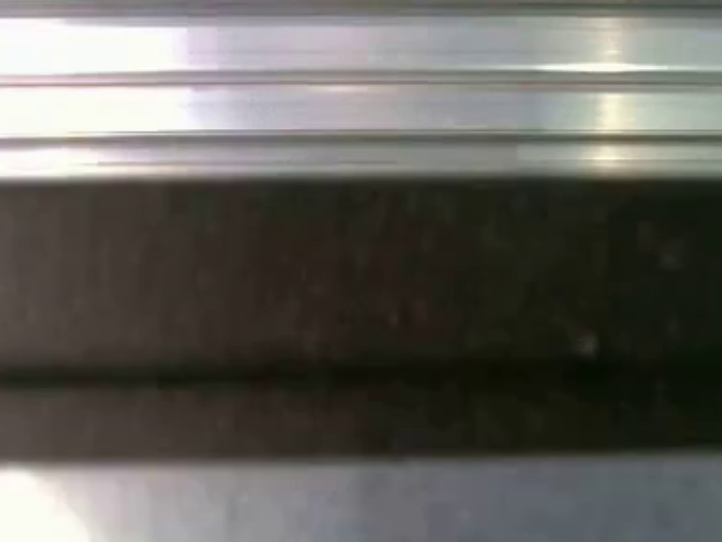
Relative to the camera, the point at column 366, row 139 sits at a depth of 20.9 centimeters.
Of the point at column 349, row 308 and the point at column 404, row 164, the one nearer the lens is the point at column 349, row 308.
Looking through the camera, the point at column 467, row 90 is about 21.0 centimeters away.
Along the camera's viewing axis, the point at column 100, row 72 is 21.0 centimeters out.
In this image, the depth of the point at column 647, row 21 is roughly 21.4 centimeters.
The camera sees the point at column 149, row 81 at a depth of 21.0 centimeters.
